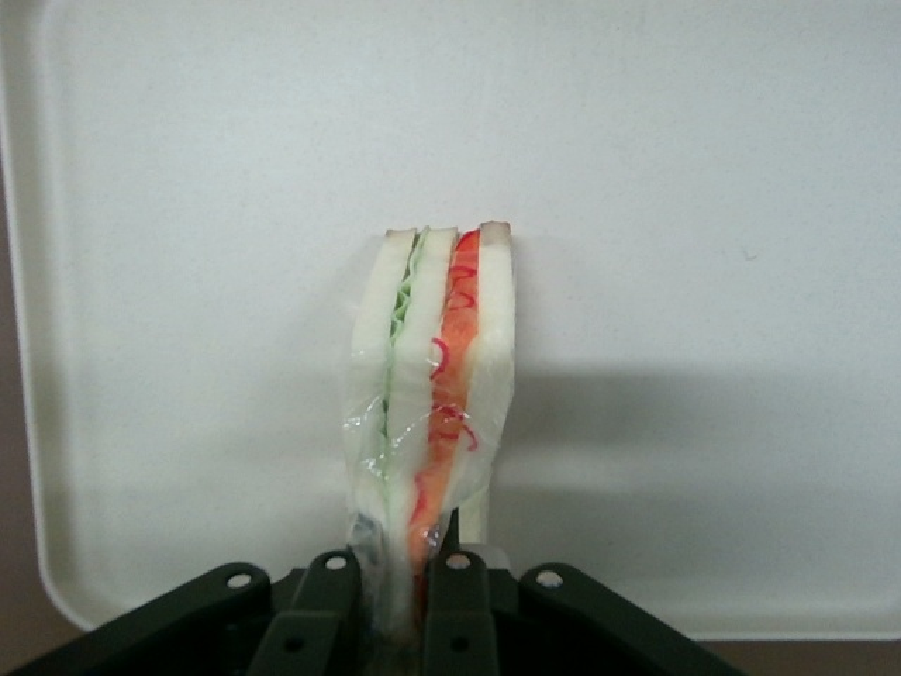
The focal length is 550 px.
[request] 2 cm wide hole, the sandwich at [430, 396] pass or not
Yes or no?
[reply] no
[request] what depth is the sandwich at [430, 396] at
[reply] It's roughly 14.8 cm from the lens.
